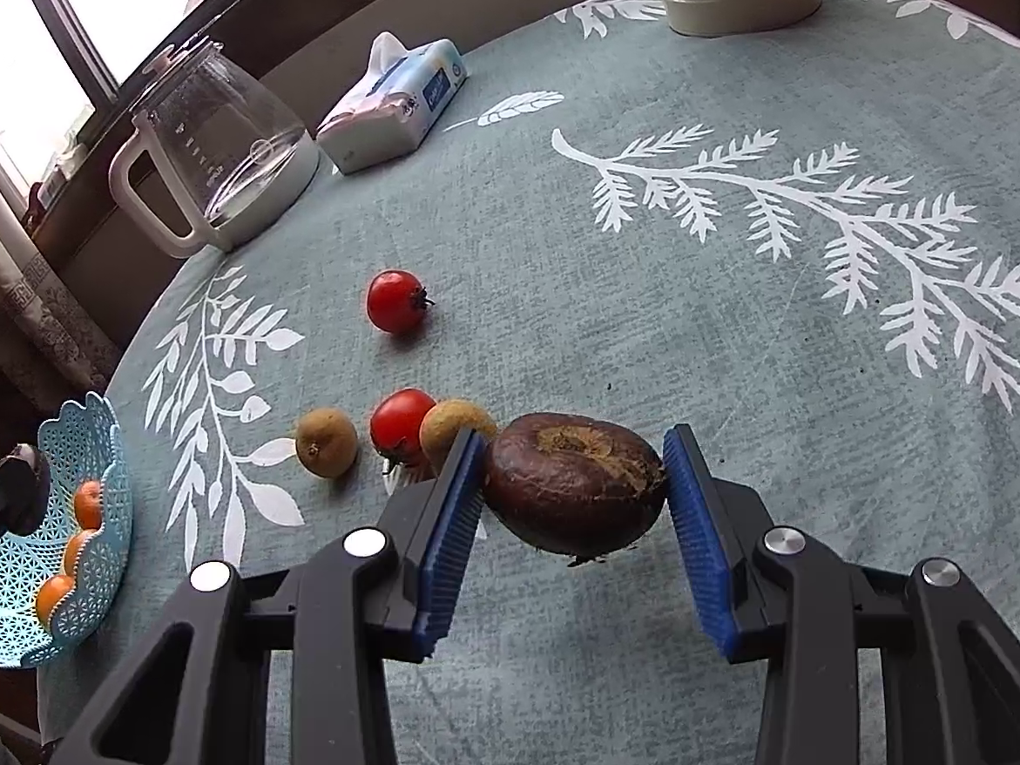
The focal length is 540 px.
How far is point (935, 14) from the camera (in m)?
0.249
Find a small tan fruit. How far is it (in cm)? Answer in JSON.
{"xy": [325, 437], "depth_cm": 19.0}
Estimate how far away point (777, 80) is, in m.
0.265
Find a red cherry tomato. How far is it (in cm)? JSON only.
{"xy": [397, 300], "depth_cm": 23.5}
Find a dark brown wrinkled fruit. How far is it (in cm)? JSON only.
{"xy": [571, 484], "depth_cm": 10.1}
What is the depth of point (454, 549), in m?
0.086
